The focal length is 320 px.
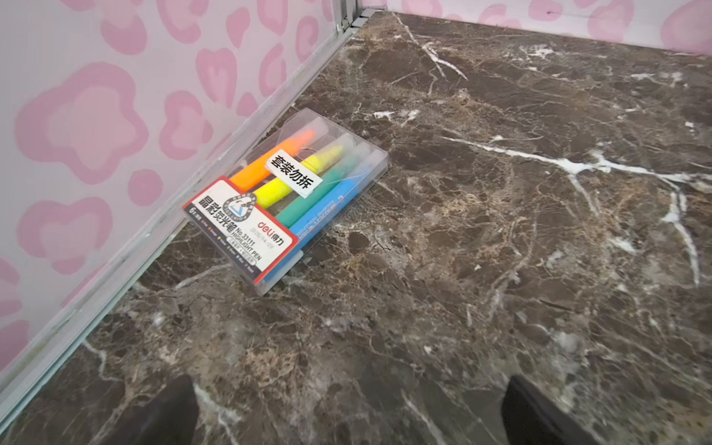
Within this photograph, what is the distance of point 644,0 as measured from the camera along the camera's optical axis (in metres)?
0.345

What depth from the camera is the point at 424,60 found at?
35.6cm

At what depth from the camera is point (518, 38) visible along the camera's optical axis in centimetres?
36.7

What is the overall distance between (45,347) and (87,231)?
9.0 cm

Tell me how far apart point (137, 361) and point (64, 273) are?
133mm

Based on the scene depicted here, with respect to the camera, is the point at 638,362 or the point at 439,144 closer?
the point at 638,362

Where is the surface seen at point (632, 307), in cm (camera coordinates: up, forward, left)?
(-4.6, 19.4, -16.1)

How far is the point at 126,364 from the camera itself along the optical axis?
0.194 meters

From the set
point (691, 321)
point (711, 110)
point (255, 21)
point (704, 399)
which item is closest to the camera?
point (704, 399)

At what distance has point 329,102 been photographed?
1.070ft

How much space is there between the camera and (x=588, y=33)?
1.262ft

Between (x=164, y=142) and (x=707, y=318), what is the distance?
0.420 meters

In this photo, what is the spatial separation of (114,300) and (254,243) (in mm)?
104

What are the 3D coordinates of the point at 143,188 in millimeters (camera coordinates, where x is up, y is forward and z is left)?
(30, 301, 203)

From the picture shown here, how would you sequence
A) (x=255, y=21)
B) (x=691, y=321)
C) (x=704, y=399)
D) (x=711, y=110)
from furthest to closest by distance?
(x=255, y=21) → (x=711, y=110) → (x=691, y=321) → (x=704, y=399)

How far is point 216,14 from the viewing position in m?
0.310

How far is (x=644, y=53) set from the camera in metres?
0.332

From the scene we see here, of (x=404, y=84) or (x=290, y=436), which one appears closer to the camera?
(x=290, y=436)

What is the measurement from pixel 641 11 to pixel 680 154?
7.91 inches

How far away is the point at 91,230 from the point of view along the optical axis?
26.9cm

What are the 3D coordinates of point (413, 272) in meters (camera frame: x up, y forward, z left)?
(-0.031, 0.215, -0.037)

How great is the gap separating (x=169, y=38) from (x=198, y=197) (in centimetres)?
14.7
